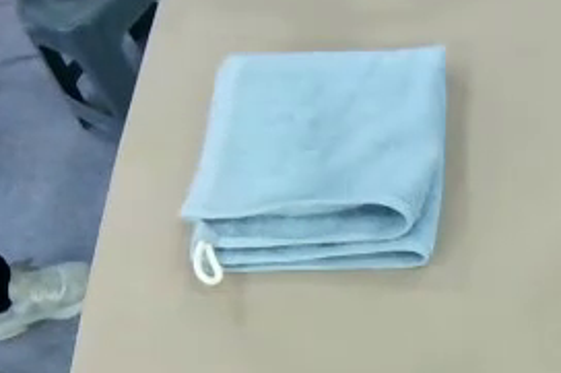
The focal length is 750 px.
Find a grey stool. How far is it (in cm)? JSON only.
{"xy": [87, 7], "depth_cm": 130.7}
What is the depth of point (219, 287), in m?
0.513
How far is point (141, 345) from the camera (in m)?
0.505
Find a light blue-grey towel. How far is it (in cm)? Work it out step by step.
Position in the image: (322, 157)
Endpoints: (199, 169), (442, 161)
Span in pixels = √((442 − 199)² + (169 − 161)²) = 243 px
True span ≈ 17.7 cm
Depth = focal length × true span ÷ span in pixels = 750 × 17.7 ÷ 243 = 54.6 cm
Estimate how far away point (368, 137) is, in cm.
53.0
